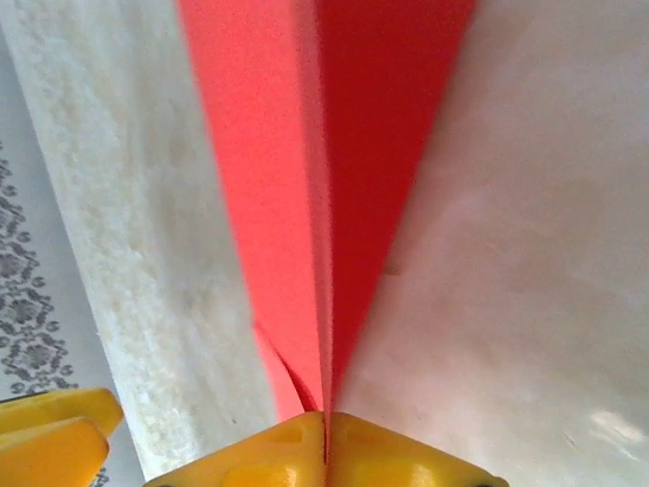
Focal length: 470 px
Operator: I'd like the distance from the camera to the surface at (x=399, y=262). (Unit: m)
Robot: Roughly 0.118 meters from the viewpoint.
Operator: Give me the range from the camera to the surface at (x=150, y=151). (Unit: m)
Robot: The surface at (x=150, y=151) sits about 0.244 meters away.
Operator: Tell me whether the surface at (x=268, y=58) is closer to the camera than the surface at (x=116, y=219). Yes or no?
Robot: Yes.
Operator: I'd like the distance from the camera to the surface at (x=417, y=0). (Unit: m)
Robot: I'd estimate 0.089 meters.
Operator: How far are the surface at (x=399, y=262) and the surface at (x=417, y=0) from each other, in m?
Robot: About 0.058 meters apart.
